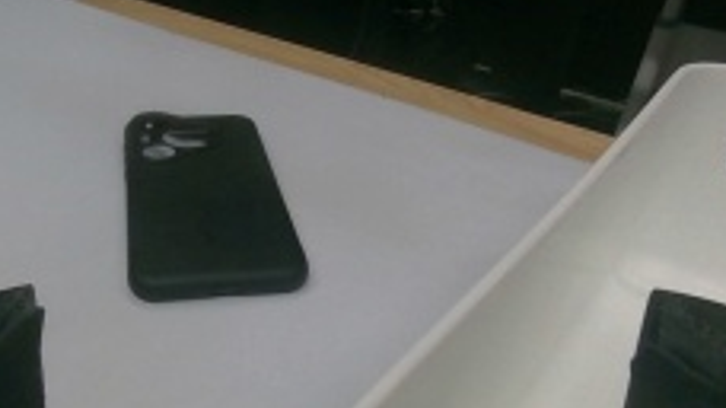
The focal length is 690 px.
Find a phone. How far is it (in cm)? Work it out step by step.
Position in the image: (214, 247)
Endpoints: (129, 207), (285, 202)
Size in pixels = √((285 - 129)² + (207 - 202)²) = 156 px
True size ≈ 7.5 cm
Distance from the camera = focal length · true size / size in pixels = 690 · 7.5 / 156 = 33.2 cm
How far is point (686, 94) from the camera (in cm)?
26.6
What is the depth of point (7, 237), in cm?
32.3
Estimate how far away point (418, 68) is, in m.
1.932
